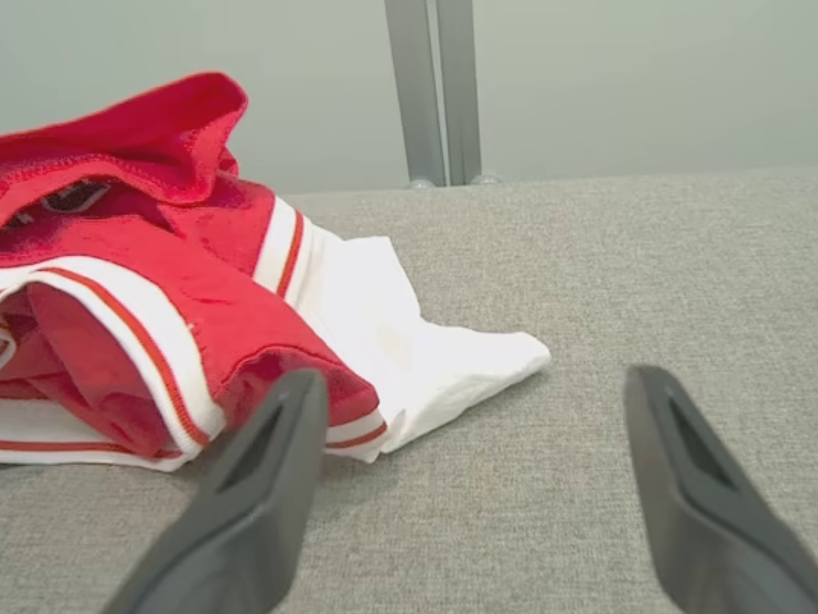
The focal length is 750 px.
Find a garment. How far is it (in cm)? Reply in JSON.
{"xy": [78, 308], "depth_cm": 22.1}
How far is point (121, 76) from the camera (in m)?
0.705
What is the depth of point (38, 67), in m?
0.704
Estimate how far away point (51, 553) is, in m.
0.233
